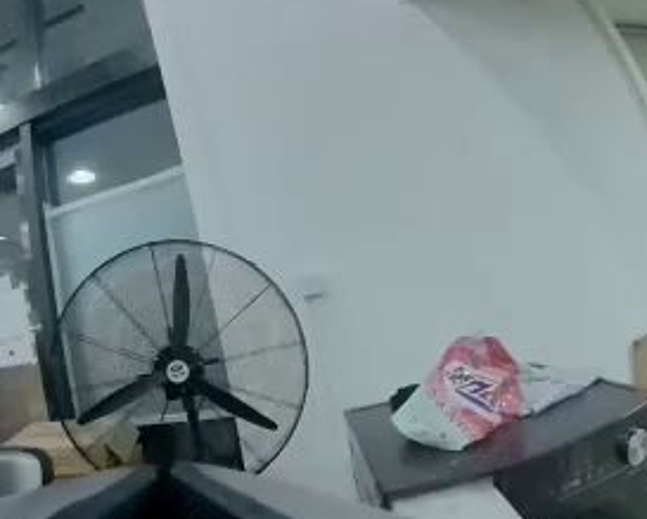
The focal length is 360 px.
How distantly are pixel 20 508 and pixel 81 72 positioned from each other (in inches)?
89.05

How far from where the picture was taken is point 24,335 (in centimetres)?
141.2

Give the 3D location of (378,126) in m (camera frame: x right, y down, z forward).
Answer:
(0.229, -0.514, 1.460)

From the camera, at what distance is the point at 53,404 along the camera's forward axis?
4.524ft

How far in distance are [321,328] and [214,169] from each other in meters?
0.729

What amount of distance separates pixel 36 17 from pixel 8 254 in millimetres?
1777

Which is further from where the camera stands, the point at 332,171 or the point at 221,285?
the point at 332,171

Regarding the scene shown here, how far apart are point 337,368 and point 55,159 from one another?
1.903 m

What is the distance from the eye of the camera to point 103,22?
5.812ft

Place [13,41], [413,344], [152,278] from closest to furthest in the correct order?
[152,278] → [413,344] → [13,41]

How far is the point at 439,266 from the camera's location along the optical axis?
141.5cm

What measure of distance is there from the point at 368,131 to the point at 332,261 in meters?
0.532

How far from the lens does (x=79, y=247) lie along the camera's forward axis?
1.564m

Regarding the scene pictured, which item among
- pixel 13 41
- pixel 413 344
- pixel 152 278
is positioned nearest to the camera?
pixel 152 278

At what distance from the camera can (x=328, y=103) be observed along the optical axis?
144.8cm

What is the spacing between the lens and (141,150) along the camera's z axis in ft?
5.632

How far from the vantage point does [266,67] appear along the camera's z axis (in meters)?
1.441

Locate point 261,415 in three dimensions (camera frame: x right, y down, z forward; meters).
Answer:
(-0.157, 0.454, 0.984)

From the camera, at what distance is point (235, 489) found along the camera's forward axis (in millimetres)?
82

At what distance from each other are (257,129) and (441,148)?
725 mm

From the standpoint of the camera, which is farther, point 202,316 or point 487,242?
point 487,242

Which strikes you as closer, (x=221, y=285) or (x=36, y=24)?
(x=221, y=285)

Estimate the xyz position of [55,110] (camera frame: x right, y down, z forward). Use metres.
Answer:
(-1.394, -0.904, 1.548)
